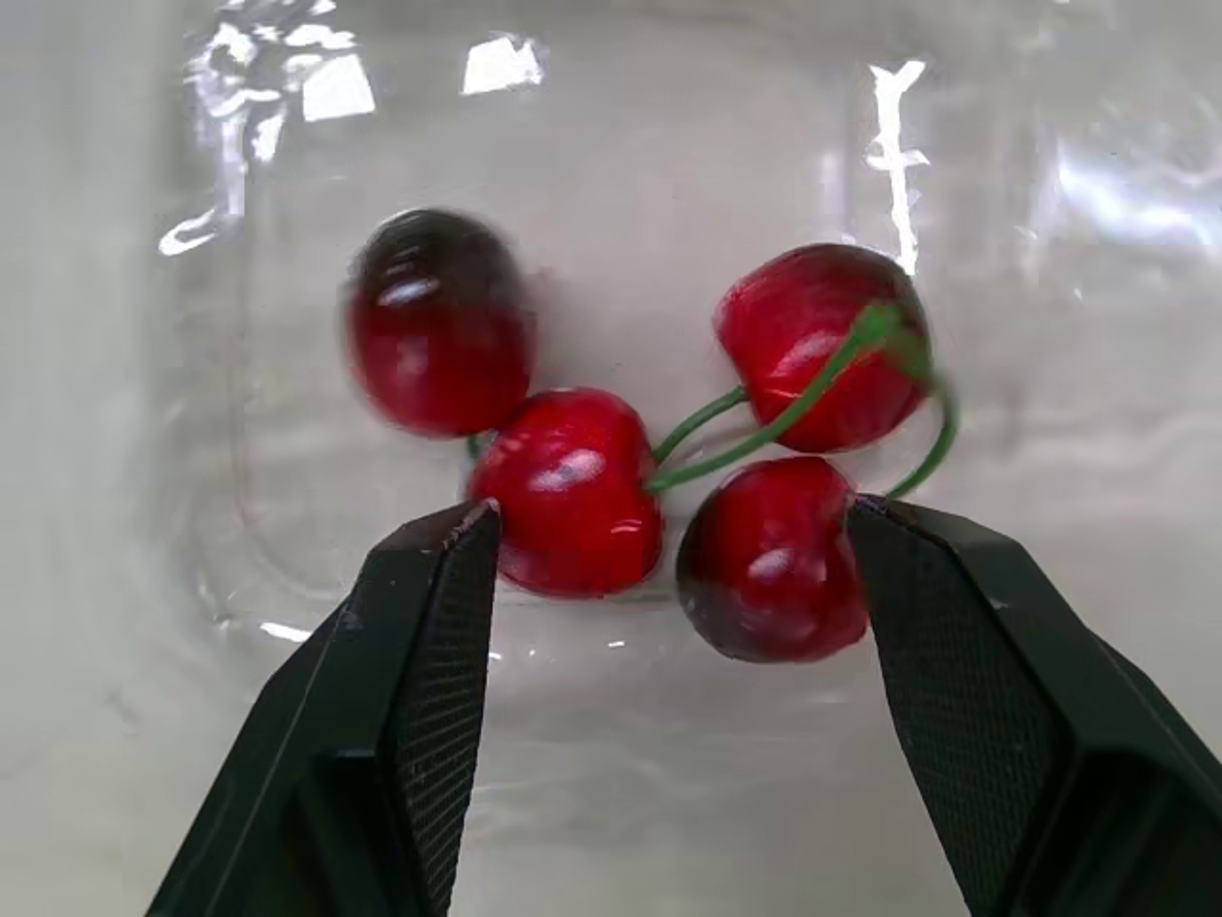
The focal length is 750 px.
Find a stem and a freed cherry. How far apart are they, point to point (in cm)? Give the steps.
Stem: at (732, 400), depth ≈ 12.0 cm
Freed cherry: at (770, 591), depth ≈ 10.4 cm
Gap across the image ≈ 2.8 cm
Depth gap = 12.0 - 10.4 = 1.6 cm
Total distance = sqrt(gap across the image^2 + depth gap^2) = sqrt(2.8^2 + 1.6^2) = 3.2 cm
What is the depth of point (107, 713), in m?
0.12
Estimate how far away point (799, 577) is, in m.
0.10
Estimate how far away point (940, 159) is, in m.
0.12
